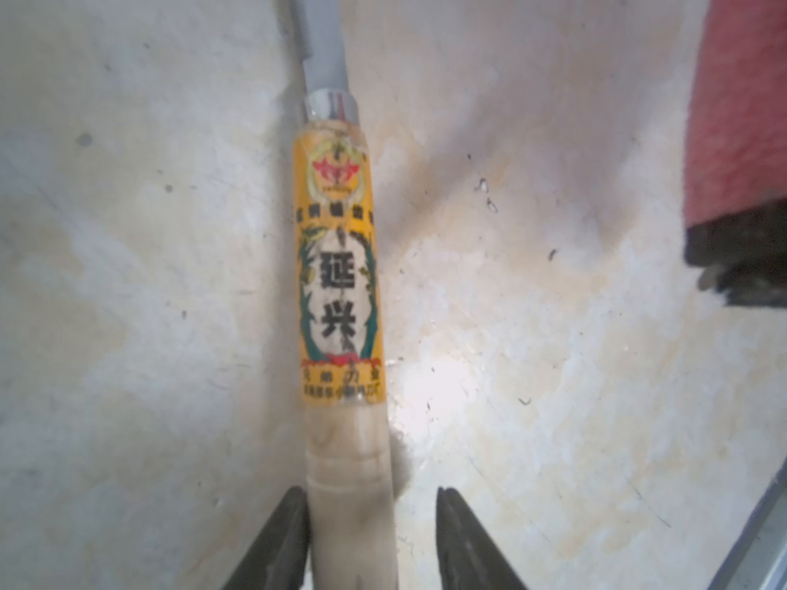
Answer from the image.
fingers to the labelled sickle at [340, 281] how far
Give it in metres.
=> 0.059 m
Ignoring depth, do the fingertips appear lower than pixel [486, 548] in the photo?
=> no
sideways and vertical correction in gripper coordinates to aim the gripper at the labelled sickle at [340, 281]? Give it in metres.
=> left: 0.006 m, then up: 0.058 m
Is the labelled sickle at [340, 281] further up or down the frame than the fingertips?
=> up
